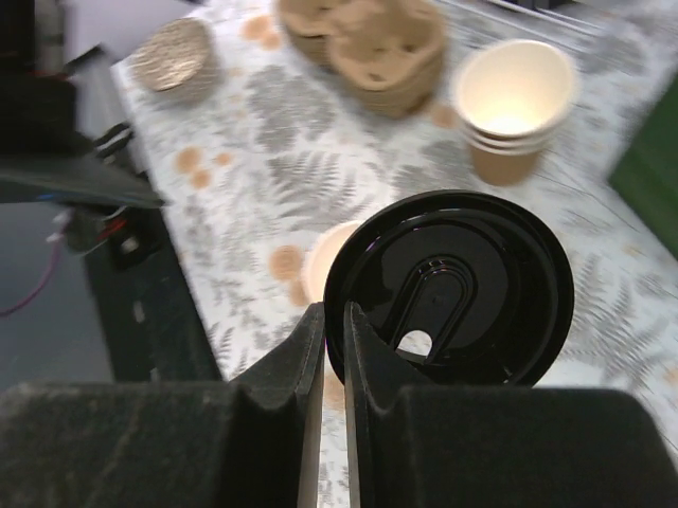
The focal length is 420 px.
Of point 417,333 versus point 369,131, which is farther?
point 369,131

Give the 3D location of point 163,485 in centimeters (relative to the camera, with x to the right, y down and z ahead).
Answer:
(-1.2, 1.6, 2.9)

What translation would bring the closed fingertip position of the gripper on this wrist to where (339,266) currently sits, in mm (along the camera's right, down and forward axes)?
(1, -16, 2)

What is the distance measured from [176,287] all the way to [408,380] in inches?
18.18

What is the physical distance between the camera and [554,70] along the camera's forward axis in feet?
1.041

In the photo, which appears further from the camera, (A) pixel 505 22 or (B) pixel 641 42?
(A) pixel 505 22

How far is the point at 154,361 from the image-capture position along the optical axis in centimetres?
47.0

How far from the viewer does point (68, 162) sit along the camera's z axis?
0.214 m

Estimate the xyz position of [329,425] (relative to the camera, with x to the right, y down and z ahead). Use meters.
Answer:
(-0.009, 0.158, 0.393)

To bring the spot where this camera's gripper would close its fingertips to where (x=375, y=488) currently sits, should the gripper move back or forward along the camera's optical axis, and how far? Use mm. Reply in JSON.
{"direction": "back", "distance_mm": 93}

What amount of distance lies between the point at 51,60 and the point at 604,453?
10.72 inches

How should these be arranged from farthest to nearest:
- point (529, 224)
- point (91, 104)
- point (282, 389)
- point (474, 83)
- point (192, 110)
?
point (91, 104) > point (192, 110) > point (474, 83) > point (529, 224) > point (282, 389)

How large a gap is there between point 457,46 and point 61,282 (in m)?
0.583

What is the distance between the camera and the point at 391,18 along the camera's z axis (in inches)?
17.27

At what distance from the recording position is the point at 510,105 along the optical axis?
1.078 feet

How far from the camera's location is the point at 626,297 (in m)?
0.355

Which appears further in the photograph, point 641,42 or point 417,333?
point 641,42

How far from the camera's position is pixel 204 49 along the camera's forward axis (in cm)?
52.2

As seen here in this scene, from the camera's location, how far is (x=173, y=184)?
1.785ft

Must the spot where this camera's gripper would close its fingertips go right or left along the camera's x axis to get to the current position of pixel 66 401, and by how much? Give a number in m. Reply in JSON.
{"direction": "left", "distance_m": 0.021}

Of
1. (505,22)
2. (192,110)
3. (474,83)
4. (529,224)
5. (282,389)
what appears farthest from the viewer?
(192,110)

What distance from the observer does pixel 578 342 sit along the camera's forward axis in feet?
1.164

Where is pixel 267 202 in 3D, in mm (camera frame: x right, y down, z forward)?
(-85, -66, 492)

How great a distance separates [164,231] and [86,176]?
334mm

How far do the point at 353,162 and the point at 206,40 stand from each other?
256 millimetres

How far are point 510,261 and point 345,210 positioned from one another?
1.014ft

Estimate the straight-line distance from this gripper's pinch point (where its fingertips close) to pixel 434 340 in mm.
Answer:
45
